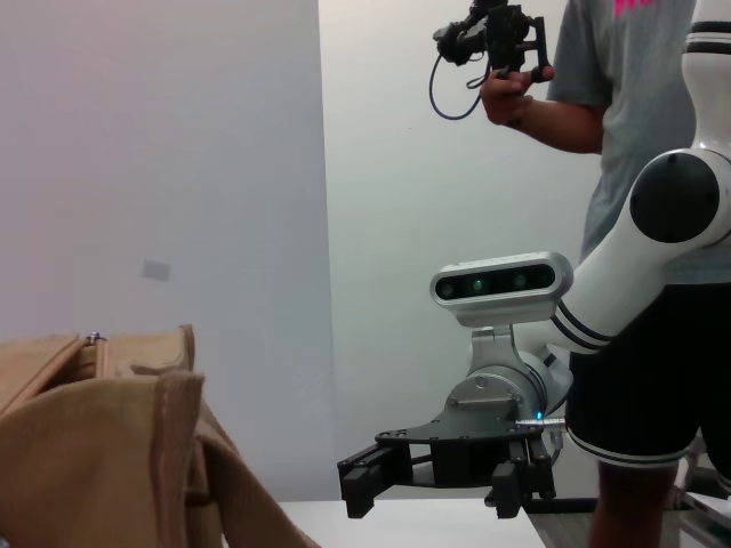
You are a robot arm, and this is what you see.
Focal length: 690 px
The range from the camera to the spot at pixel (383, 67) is 2052 mm.
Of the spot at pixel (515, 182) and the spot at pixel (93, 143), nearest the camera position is the spot at pixel (93, 143).
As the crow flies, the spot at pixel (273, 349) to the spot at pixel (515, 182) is 1482 mm.
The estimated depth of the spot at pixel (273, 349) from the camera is 840 mm.
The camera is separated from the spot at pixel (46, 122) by 816 mm.
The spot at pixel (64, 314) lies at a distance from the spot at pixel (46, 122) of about 225 mm.
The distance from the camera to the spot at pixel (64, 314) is 825 mm.
